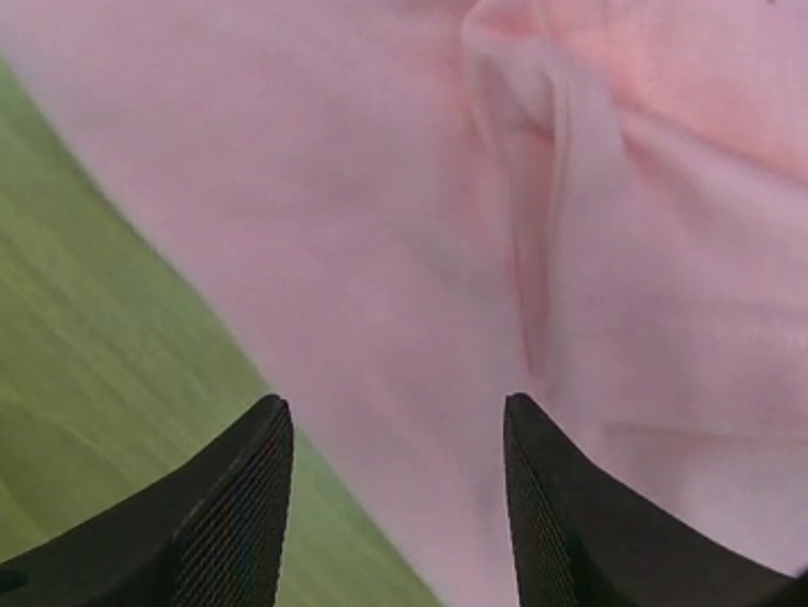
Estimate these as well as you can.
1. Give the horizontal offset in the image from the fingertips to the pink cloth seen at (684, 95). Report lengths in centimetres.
5.6 centimeters to the right.
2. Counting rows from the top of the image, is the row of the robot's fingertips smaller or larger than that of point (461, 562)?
Smaller.
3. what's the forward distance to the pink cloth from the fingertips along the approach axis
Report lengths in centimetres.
About 6.0 centimeters.
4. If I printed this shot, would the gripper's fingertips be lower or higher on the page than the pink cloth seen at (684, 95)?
Lower.
